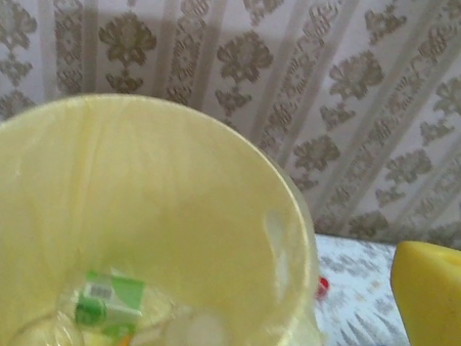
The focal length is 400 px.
**Question:** If you had to nudge the green-labelled bottle located at (106, 298) out of the gripper's reach, which direction, left or right, in the camera frame would you nudge it?
**Answer:** left

**Question:** If a hook dragged the bin located at (106, 103) horizontally until it reached the nearer side edge of the picture, would it move right or left?
**Answer:** left

**Question:** Suppose a robot must pull the green-labelled bottle located at (106, 298), not push it, so it lines up with the image centre. Which side of the green-labelled bottle located at (106, 298) should the gripper hold, right or left?
**Answer:** right

**Question:** Suppose two grippers wait at opposite side edges of the image. Which one, right or left, has the longer reach to the bin located at (106, 103)?
**Answer:** right

